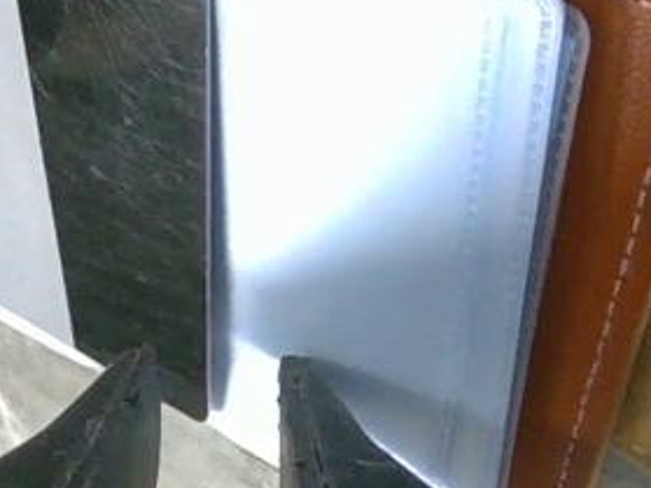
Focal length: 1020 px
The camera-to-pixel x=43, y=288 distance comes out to 17.4 centimeters.
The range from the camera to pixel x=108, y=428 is 10.7 centimeters.
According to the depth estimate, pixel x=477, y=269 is 11.4 centimeters from the camera.
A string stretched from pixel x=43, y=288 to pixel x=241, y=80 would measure 7.1 centimeters.
